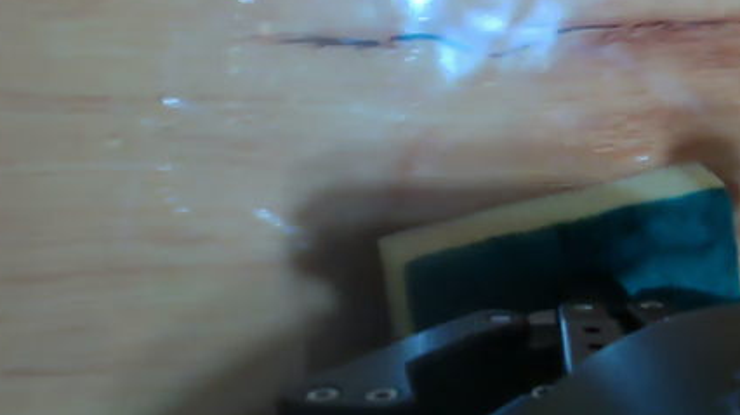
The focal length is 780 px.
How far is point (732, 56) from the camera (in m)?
0.24
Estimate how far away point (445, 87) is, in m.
0.23
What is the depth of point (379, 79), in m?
0.23
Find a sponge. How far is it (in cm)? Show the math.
Position in the image: (633, 235)
Edges: (385, 280), (733, 230)
Apparent size = sqrt((733 - 385)**2 + (280 - 230)**2) = 352 px
Physical size ~ 9.1 cm
Depth = focal length * physical size / apparent size = 780 * 9.1 / 352 = 20.2 cm
